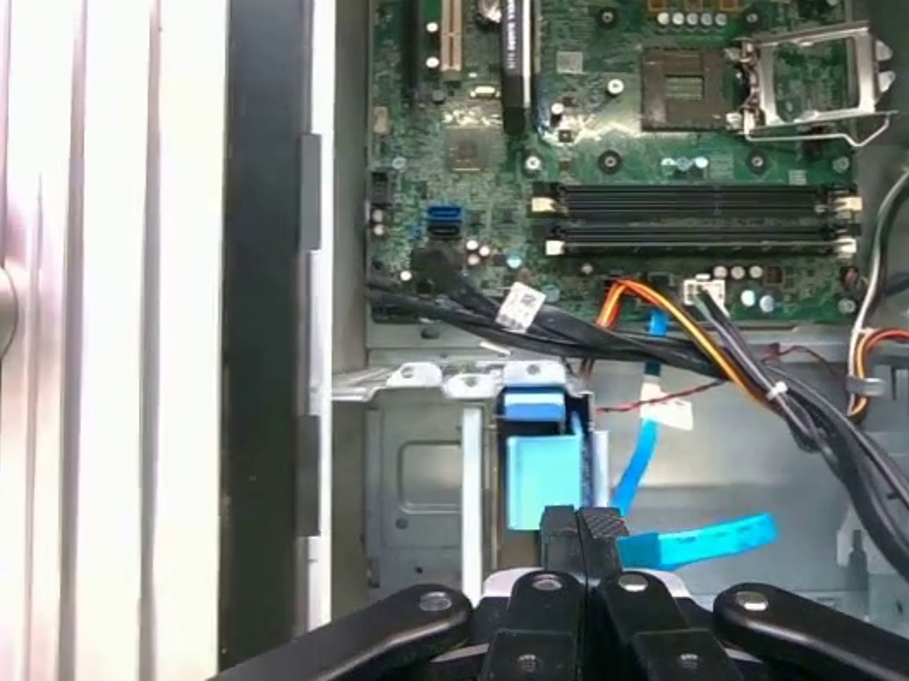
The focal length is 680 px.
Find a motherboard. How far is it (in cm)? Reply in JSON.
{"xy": [658, 114], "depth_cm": 34.3}
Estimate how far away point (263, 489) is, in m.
0.174
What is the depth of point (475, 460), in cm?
19.6
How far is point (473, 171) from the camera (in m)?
0.339
